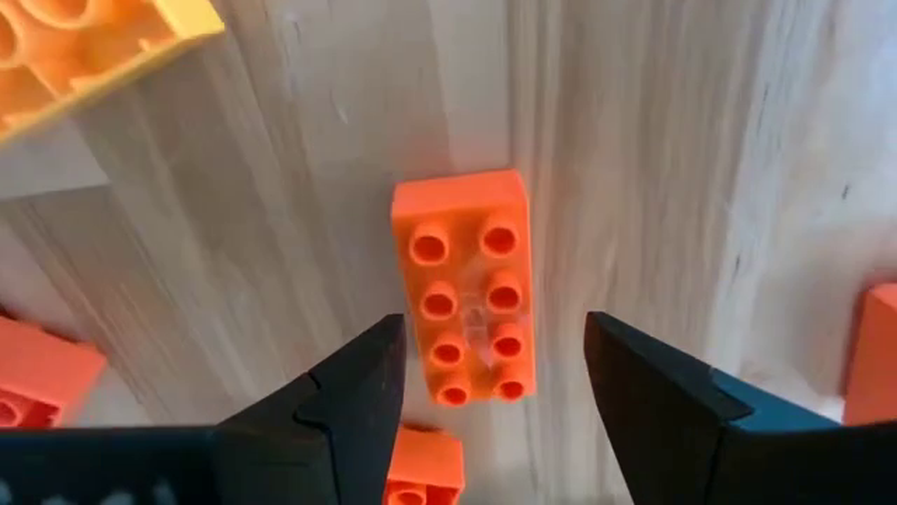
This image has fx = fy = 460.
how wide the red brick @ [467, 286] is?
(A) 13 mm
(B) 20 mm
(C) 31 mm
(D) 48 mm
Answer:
C
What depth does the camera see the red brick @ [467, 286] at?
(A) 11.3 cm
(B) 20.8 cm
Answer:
A
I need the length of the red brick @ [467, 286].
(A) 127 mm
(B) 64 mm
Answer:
B
